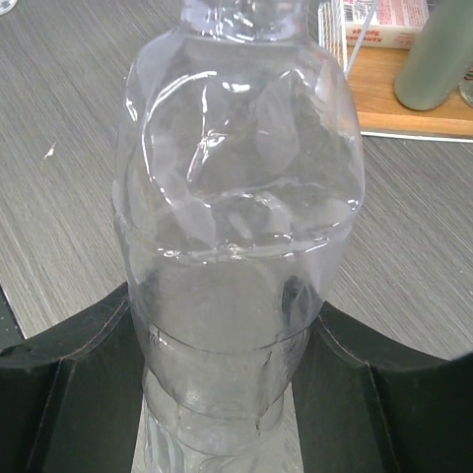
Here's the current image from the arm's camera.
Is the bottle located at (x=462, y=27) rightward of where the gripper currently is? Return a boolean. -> true
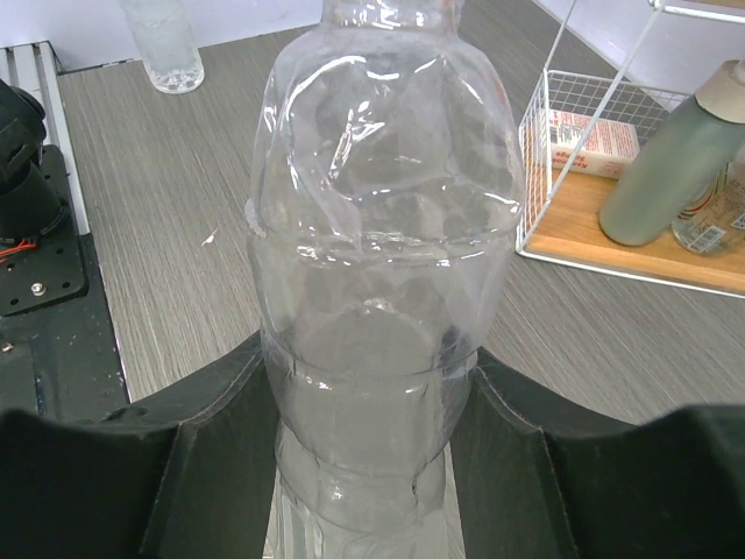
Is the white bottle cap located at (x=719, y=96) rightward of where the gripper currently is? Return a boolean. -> true
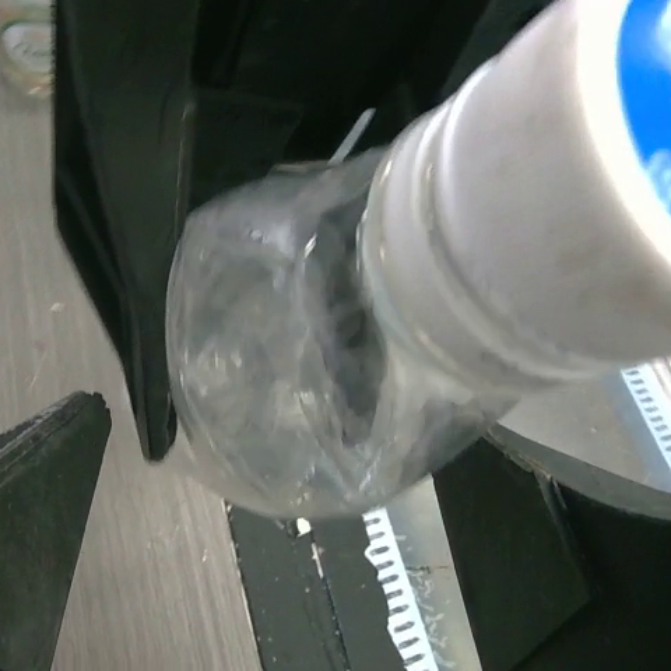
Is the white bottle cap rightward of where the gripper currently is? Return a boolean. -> true
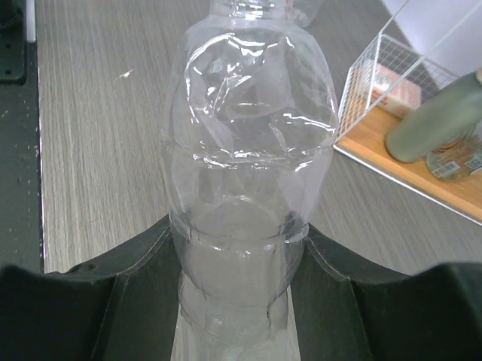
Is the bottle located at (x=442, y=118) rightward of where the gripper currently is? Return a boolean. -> true
